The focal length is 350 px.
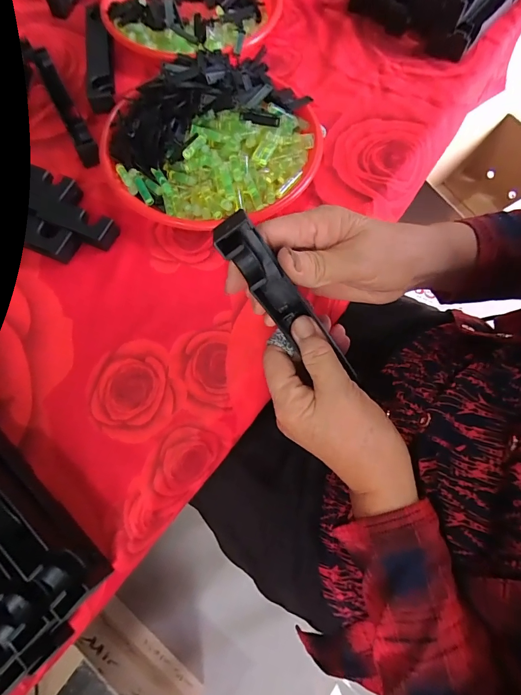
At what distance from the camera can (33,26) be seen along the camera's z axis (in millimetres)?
503

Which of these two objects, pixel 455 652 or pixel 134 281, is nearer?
pixel 455 652

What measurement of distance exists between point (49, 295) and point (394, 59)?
1.862 ft

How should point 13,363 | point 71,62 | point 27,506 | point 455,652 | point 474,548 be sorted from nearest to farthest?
point 455,652
point 474,548
point 27,506
point 13,363
point 71,62

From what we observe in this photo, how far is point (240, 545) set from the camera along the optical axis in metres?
0.398

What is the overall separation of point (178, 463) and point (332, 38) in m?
0.611

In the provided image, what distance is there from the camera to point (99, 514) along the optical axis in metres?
0.314

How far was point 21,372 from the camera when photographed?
35.3 centimetres

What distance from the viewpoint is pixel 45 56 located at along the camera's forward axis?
46.6 centimetres

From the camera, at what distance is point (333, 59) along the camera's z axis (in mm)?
506

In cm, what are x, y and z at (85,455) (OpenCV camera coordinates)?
(-16.1, 9.9, 32.6)

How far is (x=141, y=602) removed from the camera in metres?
0.747

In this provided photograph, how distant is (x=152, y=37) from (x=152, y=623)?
1.020 meters

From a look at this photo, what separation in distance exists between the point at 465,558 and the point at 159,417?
260 mm

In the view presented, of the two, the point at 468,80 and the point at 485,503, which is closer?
the point at 485,503

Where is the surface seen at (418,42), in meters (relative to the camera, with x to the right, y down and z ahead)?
(0.234, -0.452, 0.524)

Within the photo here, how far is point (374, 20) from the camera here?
0.538m

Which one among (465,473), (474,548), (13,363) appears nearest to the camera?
(474,548)

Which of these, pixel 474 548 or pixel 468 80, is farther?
pixel 468 80

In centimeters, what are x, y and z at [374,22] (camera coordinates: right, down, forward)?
(17.3, -49.3, 53.6)

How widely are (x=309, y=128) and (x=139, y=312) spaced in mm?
297

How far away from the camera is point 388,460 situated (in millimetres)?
224

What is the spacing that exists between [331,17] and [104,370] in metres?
0.607
